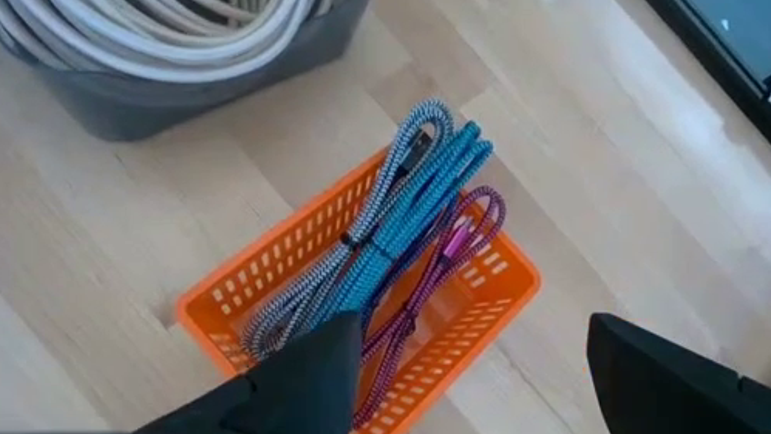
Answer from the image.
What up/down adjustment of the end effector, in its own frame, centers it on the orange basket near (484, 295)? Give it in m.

0.080m down.

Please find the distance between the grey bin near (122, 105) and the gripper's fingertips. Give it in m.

0.246m.

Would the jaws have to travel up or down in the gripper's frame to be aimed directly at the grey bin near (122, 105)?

Up.

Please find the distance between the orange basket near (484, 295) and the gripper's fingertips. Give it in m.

0.200m.

